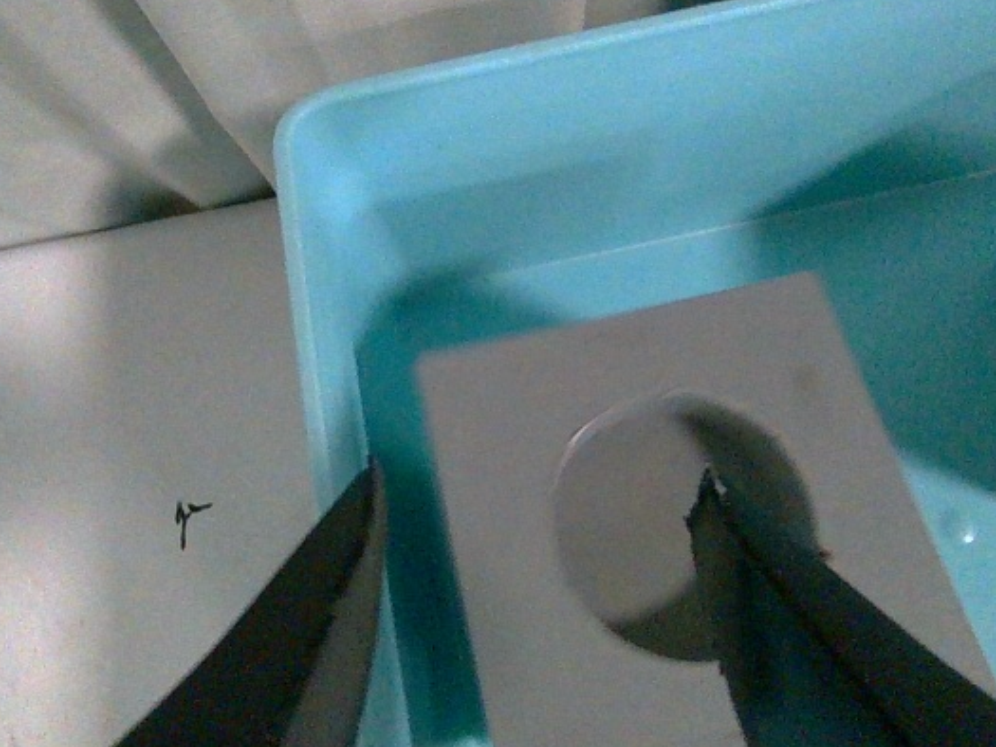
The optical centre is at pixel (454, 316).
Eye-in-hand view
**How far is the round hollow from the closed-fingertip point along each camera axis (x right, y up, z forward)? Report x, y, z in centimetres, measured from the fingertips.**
[2.8, -0.9, 5.2]

